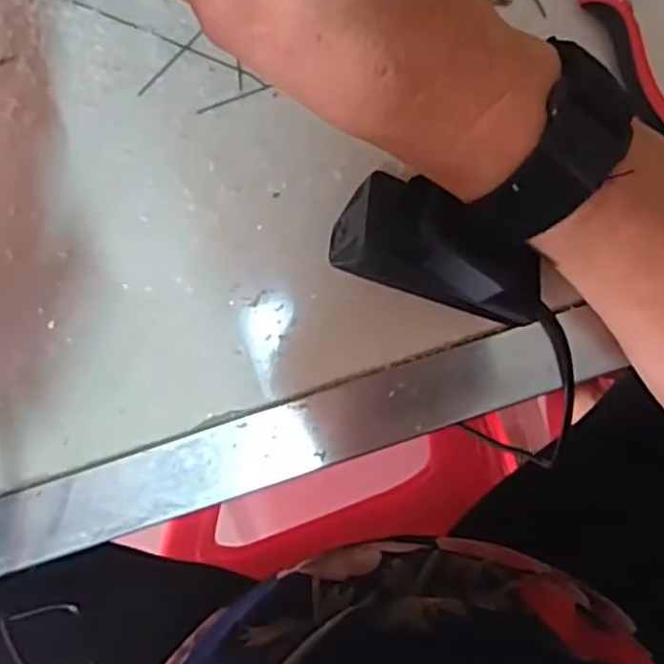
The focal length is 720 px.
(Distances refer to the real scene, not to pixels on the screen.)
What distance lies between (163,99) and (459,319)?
13.8 centimetres

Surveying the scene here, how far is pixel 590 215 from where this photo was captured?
0.192 meters

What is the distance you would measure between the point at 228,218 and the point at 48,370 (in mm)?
87

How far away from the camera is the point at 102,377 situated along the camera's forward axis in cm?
27.8

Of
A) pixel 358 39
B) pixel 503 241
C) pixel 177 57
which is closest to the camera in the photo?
pixel 358 39

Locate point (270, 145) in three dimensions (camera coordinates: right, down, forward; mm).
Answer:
(-23, -69, 261)

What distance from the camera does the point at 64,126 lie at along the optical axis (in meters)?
0.265

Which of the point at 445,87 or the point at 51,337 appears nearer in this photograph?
the point at 445,87

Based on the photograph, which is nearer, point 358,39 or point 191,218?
point 358,39

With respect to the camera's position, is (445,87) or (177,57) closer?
(445,87)

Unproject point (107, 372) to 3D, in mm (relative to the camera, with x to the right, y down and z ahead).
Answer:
(-83, 14, 278)

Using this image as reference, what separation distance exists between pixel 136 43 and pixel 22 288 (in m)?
0.099

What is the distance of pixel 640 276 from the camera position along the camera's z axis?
8.05 inches

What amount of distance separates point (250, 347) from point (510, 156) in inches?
5.10

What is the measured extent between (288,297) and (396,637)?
16.9 cm

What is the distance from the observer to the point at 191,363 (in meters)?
0.277

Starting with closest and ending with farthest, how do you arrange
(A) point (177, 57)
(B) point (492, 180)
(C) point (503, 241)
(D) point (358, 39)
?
1. (D) point (358, 39)
2. (B) point (492, 180)
3. (C) point (503, 241)
4. (A) point (177, 57)

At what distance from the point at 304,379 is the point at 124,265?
0.079m

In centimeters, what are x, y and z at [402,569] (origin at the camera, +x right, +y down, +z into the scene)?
(3.9, 12.5, 39.6)

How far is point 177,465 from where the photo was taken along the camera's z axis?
0.927 feet

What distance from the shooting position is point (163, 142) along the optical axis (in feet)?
0.866

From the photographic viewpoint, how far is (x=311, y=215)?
0.267 meters

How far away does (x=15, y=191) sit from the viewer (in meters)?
0.268
